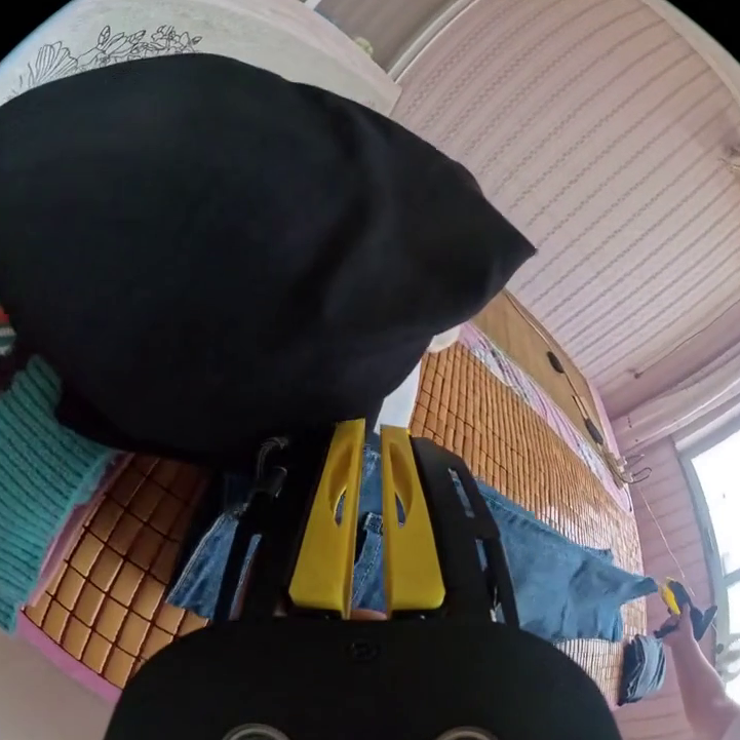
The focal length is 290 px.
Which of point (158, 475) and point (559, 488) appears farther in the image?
point (559, 488)

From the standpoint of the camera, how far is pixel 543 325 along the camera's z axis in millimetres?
2179

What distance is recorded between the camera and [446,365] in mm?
793

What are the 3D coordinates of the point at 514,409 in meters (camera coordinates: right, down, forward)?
(0.496, 0.120, 0.906)

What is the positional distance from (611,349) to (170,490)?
3008mm

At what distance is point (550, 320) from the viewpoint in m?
2.140

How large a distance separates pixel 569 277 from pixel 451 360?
1821mm

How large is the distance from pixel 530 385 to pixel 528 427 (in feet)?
1.052

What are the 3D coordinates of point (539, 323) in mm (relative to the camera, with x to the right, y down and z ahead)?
(1340, -414, 2078)

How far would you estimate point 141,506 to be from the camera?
24.4 centimetres

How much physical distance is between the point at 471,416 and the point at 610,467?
1.431m

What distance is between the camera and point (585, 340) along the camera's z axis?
211.5 centimetres

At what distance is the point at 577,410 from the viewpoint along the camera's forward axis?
1434 mm

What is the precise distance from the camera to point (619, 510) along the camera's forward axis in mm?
1091

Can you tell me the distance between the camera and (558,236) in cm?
172.9

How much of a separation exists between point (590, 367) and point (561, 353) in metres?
0.554

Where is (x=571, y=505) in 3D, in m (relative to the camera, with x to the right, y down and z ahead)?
(0.715, 0.446, 0.784)

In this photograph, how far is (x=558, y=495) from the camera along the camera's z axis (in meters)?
0.765

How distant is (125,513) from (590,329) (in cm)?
288.0
